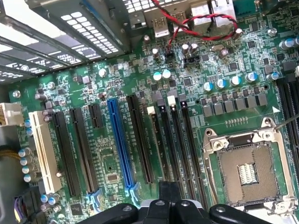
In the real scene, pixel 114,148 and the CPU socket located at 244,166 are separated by 5.2 inches, point to point.
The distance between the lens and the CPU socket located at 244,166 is 7.7 inches.
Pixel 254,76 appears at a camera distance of 7.2 inches.
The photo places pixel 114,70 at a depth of 8.2 inches.
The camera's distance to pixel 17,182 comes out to 8.4 inches.
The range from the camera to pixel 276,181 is 7.5 inches.
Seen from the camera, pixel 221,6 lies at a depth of 6.5 inches.
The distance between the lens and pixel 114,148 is 8.3 inches.
